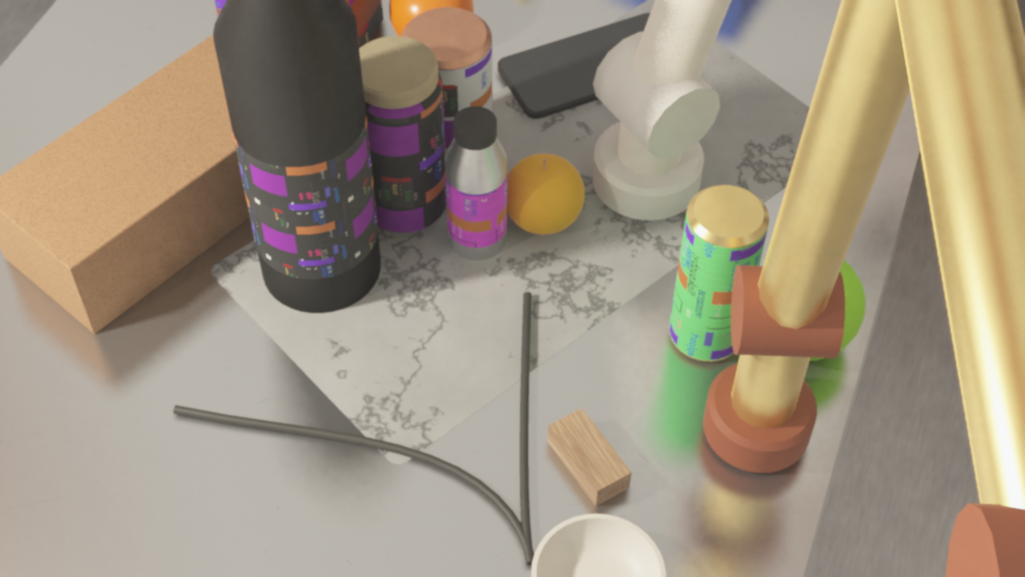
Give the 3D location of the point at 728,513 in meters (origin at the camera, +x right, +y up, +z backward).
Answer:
(0.142, -0.147, -0.950)

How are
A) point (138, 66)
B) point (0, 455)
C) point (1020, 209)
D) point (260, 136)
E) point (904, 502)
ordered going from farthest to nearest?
point (904, 502) → point (138, 66) → point (0, 455) → point (260, 136) → point (1020, 209)

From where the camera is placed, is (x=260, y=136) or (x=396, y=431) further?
(x=396, y=431)

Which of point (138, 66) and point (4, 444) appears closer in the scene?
point (4, 444)

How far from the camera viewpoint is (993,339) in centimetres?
46.3

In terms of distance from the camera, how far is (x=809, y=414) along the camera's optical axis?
0.956 meters

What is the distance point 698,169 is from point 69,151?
46.1cm

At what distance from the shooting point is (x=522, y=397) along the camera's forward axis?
99.8 cm

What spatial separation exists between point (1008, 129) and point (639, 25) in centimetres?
75.3

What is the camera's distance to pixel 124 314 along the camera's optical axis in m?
1.047

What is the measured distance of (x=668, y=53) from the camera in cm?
100.3

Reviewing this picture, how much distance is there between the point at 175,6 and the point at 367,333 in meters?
0.396

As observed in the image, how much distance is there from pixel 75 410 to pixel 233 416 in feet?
0.362

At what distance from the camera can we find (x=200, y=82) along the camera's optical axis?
42.83 inches

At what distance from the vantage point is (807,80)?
1200 mm

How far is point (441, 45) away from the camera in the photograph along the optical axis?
104.5cm

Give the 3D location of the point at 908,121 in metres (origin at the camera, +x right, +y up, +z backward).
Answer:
(0.320, 0.135, -1.172)
